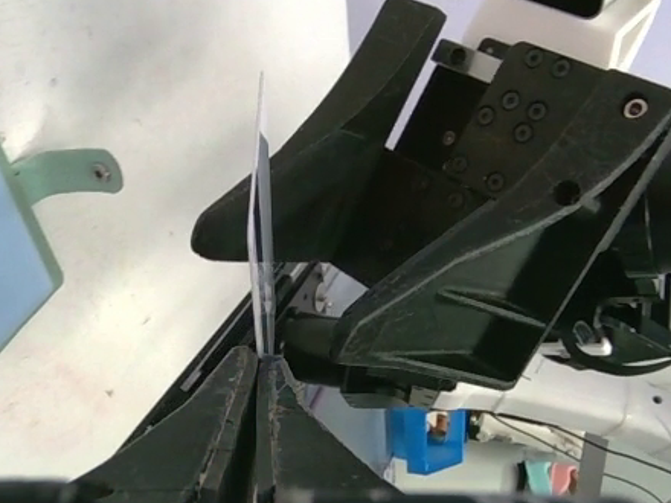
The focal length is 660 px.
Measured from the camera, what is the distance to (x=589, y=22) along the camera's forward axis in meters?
0.23

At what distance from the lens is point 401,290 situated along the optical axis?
0.562ft

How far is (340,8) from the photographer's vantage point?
0.68 m

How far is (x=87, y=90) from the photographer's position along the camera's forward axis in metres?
0.33

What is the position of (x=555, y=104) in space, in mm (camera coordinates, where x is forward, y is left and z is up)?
(221, -70, 47)

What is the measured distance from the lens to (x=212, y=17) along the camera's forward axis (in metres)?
0.44

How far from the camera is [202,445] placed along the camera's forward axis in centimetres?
8.7

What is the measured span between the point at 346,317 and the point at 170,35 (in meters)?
0.29

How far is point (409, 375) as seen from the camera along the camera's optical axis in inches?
20.09

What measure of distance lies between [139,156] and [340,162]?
0.624ft

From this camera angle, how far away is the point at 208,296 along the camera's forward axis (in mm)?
465

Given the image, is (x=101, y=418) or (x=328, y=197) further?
(x=101, y=418)

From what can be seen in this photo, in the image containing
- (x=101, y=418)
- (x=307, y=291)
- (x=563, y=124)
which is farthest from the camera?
(x=307, y=291)

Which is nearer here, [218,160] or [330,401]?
[218,160]

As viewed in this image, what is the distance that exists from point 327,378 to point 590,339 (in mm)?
268

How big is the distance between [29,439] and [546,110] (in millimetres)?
272

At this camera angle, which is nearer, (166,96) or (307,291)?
(166,96)

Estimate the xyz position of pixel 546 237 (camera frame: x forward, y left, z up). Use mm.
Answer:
(210, -65, 4)

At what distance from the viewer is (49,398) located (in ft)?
1.04

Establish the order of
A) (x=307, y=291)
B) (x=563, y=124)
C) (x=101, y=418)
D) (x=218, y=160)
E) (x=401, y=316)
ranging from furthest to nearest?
(x=307, y=291) > (x=218, y=160) > (x=101, y=418) > (x=563, y=124) > (x=401, y=316)

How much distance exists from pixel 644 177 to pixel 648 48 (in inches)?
20.23

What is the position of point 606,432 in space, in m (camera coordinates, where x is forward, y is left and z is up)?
(0.495, -0.198, -0.134)

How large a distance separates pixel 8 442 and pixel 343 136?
0.702 ft
